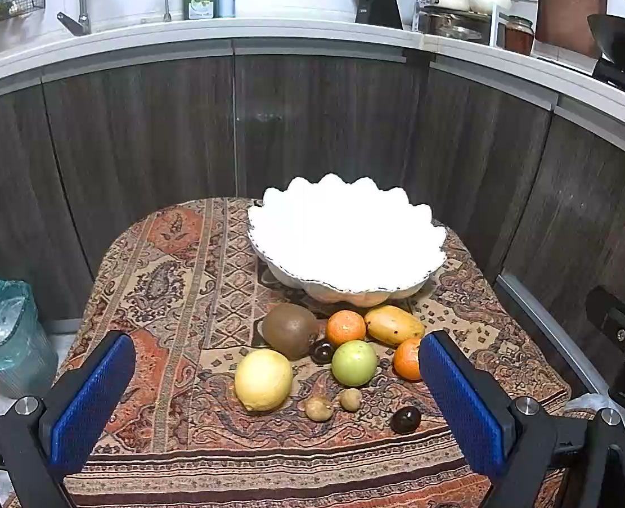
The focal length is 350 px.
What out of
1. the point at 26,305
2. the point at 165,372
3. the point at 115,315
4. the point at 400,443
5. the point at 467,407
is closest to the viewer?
the point at 467,407

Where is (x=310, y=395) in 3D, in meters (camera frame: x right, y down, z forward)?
(0.001, 0.146, 0.336)

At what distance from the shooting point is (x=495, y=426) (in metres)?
0.067

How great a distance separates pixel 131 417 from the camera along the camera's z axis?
28.2cm

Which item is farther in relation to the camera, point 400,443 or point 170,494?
point 400,443

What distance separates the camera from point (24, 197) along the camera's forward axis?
57.0 centimetres

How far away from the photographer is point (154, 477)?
0.780 ft

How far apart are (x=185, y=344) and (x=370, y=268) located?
0.279 meters

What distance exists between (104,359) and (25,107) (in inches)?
28.09

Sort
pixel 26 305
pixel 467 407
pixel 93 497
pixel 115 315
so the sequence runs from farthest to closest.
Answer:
pixel 26 305
pixel 115 315
pixel 93 497
pixel 467 407

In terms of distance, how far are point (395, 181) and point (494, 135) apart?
1.178ft

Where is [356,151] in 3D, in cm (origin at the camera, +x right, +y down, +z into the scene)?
(11.0, -24.5, 80.2)

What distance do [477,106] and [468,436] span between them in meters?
0.670

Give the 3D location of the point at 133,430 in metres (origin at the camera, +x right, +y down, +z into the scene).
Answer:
(-0.168, 0.175, 0.270)

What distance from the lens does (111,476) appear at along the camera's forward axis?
226 millimetres

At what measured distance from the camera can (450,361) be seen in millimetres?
93

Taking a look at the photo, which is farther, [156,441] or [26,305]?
[26,305]

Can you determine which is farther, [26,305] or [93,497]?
[26,305]

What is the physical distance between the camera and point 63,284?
2.417 ft

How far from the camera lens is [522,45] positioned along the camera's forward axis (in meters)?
0.789

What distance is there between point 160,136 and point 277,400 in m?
0.568

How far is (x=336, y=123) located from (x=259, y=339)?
540 mm

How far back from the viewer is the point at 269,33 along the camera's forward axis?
55.7cm
